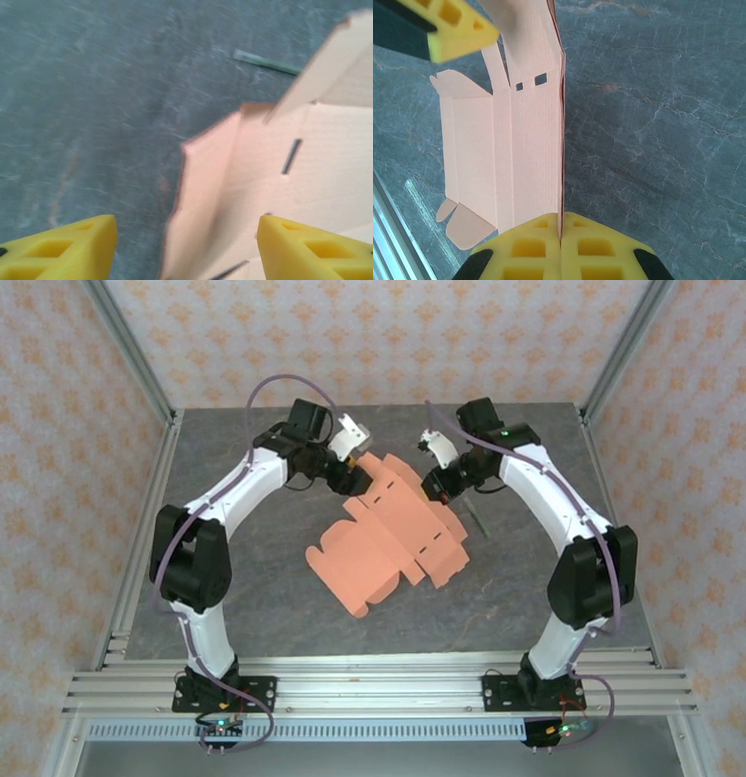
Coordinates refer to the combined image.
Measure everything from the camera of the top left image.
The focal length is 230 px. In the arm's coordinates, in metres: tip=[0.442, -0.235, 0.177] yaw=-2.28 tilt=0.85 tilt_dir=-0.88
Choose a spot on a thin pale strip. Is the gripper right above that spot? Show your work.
Thin pale strip: at (268, 63)
Where the gripper would land: (160, 229)
Gap right in the image ≈ 0.148 m
Gap up in the image ≈ 0.223 m
Image right, in the arm's axes = (cos(yaw), sin(yaw)) = (cos(-2.28), sin(-2.28)) = (-0.651, -0.759)
Image up, in the arm's axes = (-sin(yaw), cos(yaw)) = (0.759, -0.651)
Move = gap right × image right + gap up × image up = 0.148 × (-0.651, -0.759) + 0.223 × (0.759, -0.651) = (0.073, -0.258) m
New position = tip + move = (0.442, -0.235) + (0.073, -0.258) = (0.515, -0.493) m
Distance to move = √(0.073² + (-0.258)²) = 0.268 m
Lined up (within 0.02 m)? 0.268 ≥ 0.02, so no
